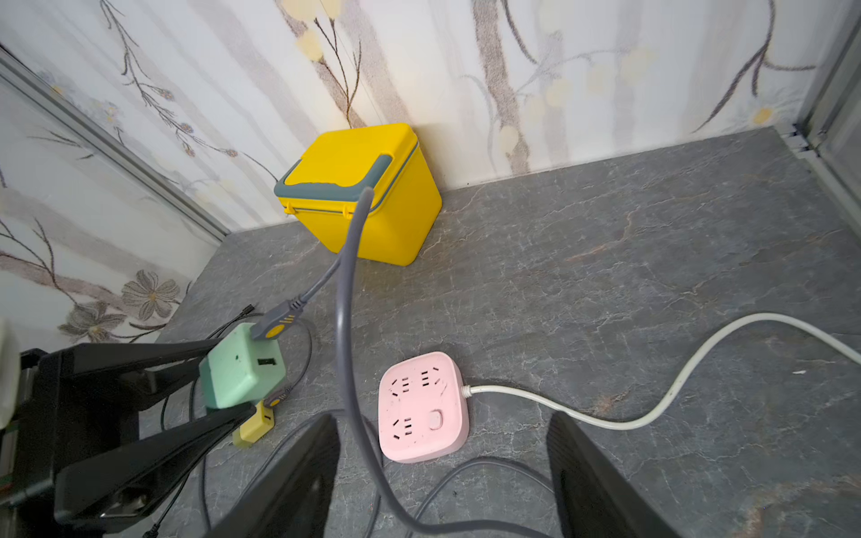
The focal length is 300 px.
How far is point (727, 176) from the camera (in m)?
0.382
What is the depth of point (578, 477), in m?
0.074
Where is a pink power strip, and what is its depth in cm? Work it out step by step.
Pixel: (423, 402)
Edges: (378, 414), (465, 400)
Size in pixels = sqrt((465 - 378)**2 + (414 - 400)**2) = 88 px
Actual size ~ 10.1 cm
Depth = focal length * actual size / size in pixels = 300 * 10.1 / 88 = 34.4 cm
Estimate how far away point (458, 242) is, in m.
0.489
